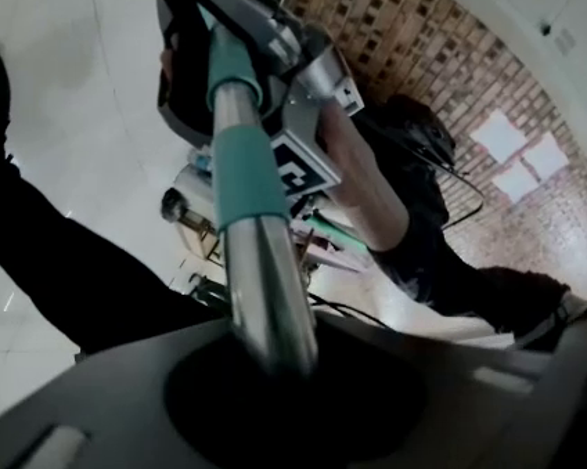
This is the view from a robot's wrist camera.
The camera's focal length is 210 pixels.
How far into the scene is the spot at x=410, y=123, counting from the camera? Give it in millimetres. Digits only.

605

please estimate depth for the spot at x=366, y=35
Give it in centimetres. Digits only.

58.9

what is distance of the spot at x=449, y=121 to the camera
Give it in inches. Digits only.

30.3

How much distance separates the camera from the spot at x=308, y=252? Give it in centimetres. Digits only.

140.8

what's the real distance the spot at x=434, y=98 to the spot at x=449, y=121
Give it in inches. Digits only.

5.5

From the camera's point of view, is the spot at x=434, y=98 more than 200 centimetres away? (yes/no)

no

